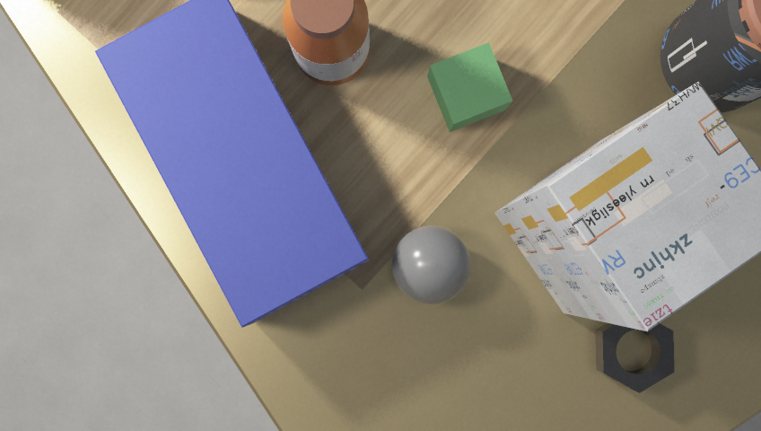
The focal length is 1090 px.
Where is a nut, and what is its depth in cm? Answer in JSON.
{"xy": [644, 374], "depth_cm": 59.3}
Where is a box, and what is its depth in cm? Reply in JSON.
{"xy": [231, 157], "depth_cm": 56.0}
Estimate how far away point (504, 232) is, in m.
0.617
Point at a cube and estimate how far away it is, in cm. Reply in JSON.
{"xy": [468, 87], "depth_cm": 58.7}
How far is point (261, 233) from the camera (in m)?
0.558
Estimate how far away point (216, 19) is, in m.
0.564
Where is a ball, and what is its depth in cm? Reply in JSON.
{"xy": [431, 265], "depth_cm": 57.3}
